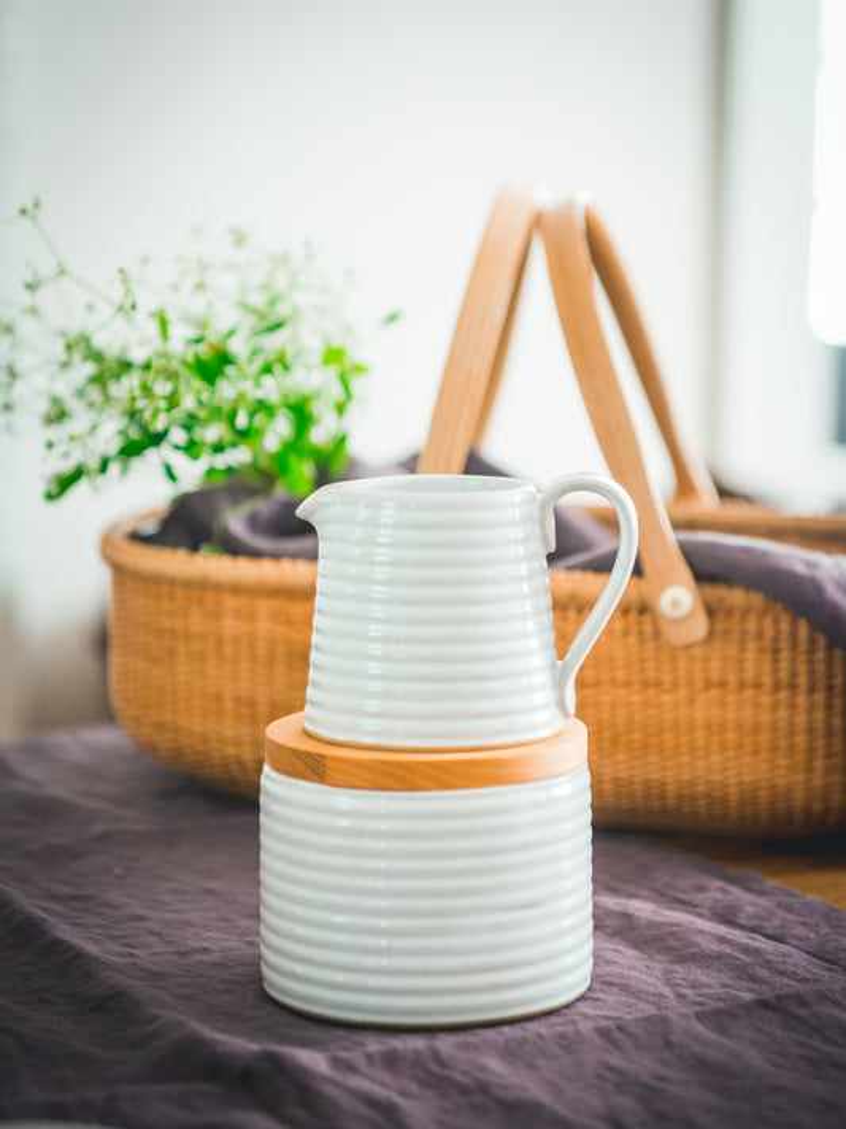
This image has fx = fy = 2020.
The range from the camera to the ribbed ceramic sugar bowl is 62.0cm.
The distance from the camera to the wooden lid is 61.5cm.
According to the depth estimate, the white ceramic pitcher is 62.2cm from the camera.
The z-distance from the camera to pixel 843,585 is 79.5cm.
